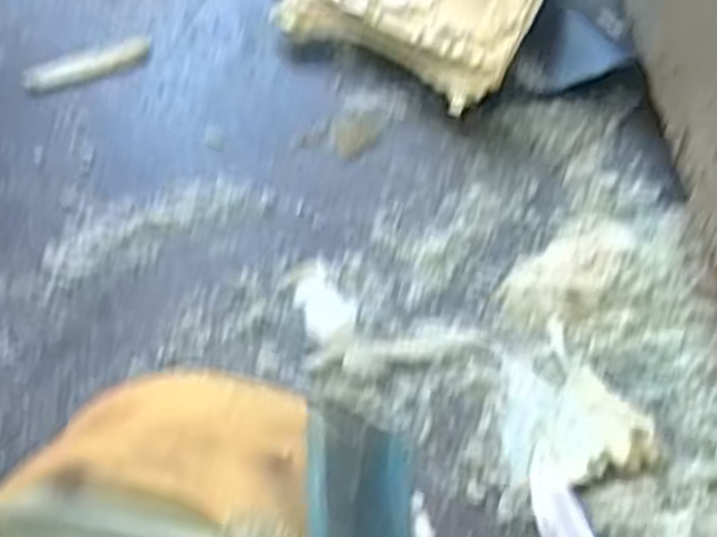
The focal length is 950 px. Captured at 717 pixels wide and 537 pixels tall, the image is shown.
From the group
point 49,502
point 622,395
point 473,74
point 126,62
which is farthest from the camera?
point 126,62

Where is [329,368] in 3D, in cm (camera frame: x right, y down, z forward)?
(-1.8, 6.2, 58.3)

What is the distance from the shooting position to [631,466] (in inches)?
21.27

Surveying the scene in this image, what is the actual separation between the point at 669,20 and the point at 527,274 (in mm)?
175

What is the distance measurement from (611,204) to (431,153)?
127mm

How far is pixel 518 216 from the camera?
645 millimetres

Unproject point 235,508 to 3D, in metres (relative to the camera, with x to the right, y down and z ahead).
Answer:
(-0.047, 0.091, 0.356)

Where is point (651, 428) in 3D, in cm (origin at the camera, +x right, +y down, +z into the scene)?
(16.7, 9.2, 54.3)

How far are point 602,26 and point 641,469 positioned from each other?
0.342 m

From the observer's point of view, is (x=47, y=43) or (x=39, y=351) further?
(x=47, y=43)

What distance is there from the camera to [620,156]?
0.668 metres

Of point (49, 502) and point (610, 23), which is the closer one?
point (49, 502)

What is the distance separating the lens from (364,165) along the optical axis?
0.678 meters

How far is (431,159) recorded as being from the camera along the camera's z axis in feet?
2.215

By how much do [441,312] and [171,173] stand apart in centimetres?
22.1

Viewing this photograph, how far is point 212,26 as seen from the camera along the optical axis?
75.8 centimetres

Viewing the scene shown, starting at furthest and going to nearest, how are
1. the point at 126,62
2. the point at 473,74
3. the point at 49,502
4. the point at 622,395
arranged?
the point at 126,62 → the point at 473,74 → the point at 622,395 → the point at 49,502

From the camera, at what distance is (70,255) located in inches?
25.43

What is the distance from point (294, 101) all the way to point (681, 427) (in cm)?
35.5

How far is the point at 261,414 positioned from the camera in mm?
433

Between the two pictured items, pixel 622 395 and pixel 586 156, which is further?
pixel 586 156

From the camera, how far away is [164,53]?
747 millimetres

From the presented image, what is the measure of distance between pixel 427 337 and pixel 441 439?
70mm
